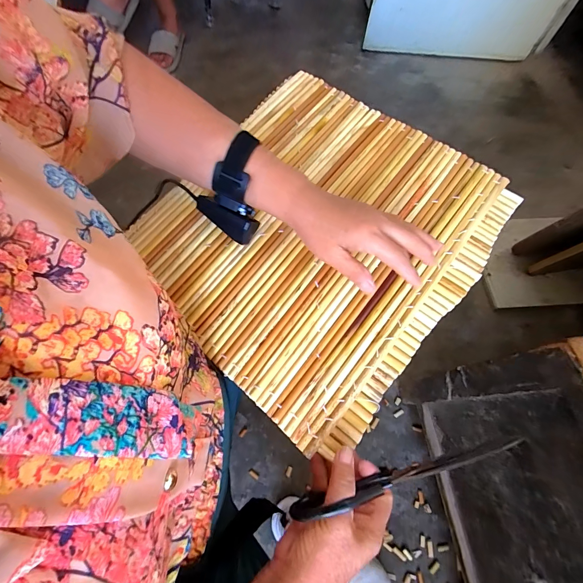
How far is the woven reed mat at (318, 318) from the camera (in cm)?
38.7
